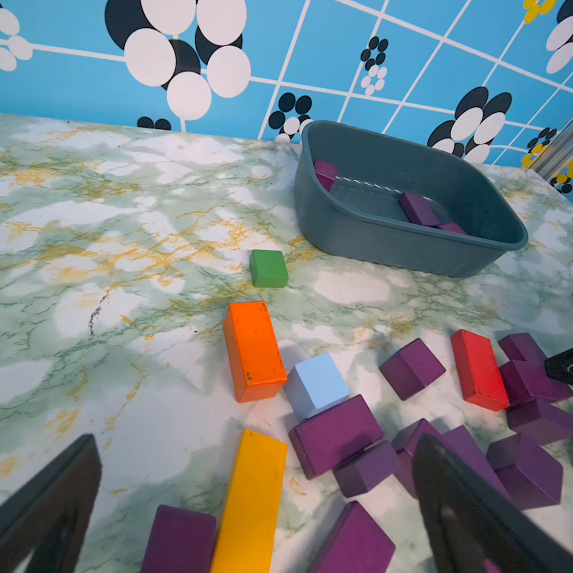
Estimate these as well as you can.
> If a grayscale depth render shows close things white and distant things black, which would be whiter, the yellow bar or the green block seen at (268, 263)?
The yellow bar
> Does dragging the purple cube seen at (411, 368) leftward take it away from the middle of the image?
No
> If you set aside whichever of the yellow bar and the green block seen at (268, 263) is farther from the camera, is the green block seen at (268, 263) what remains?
No
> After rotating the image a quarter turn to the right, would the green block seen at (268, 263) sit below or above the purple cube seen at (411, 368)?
Above
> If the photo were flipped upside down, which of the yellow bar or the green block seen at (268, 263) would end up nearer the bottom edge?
The green block
